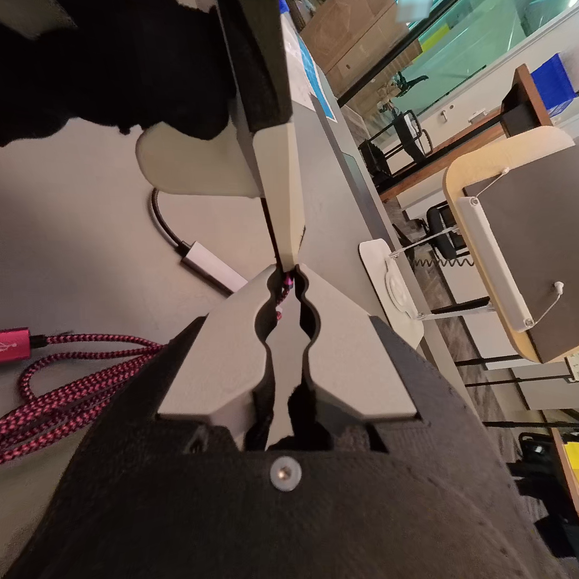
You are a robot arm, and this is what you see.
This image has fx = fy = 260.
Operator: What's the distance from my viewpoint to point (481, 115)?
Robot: roughly 85.7 in
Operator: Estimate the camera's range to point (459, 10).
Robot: roughly 142.0 in
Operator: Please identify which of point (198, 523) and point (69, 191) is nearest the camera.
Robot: point (198, 523)
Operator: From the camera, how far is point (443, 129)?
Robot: roughly 135.1 in
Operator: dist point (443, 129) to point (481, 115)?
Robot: roughly 57.9 in
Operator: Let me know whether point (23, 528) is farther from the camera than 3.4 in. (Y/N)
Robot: Y
